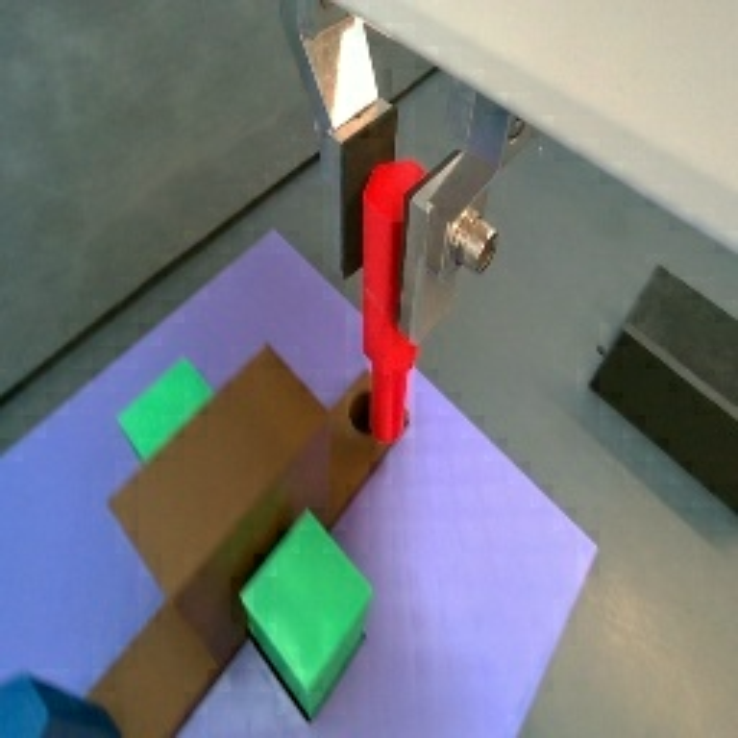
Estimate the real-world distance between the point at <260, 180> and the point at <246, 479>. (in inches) That's roughly 11.4 inches.
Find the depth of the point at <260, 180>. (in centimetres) 37.5 centimetres, roughly.
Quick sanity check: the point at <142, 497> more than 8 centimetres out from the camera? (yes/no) Yes.
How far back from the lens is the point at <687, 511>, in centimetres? It's about 28.5 centimetres away.
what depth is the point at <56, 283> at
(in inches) Depth: 11.5 inches.
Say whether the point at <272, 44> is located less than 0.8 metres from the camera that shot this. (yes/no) Yes.
